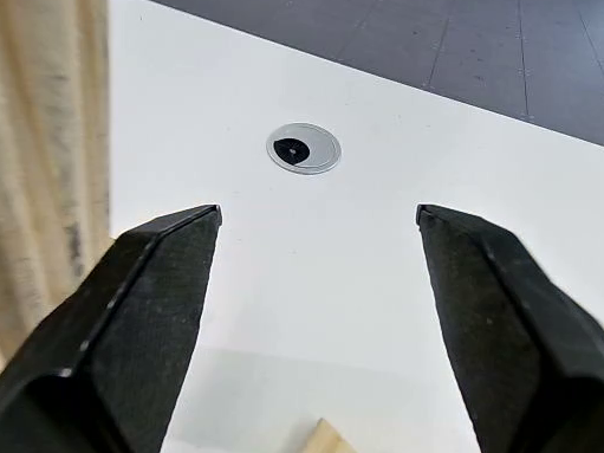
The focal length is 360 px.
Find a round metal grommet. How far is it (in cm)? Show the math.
Pixel: (304, 148)
Opposite edges: (267, 149), (339, 149)
Size in the image = 339 - 267 = 72 px
Actual size ~ 5.7 cm
Depth = focal length * actual size / size in the image = 360 * 5.7 / 72 = 28.5 cm
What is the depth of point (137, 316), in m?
0.06
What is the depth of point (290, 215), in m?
0.24
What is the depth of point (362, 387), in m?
0.18
